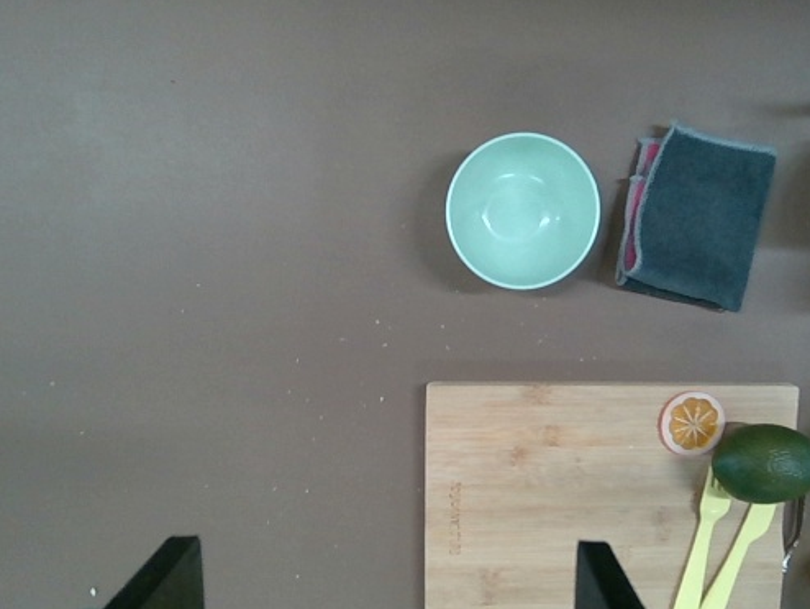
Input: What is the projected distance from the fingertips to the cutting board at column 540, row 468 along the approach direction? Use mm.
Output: 386 mm
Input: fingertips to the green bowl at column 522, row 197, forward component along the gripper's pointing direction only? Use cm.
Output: 38.1 cm
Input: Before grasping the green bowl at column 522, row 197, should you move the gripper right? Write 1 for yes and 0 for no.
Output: 1
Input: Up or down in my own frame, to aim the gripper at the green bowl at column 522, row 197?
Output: up
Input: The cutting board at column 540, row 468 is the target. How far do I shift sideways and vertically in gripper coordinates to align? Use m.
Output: 0.106 m right, 0.113 m down
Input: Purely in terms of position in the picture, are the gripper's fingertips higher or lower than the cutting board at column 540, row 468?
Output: lower
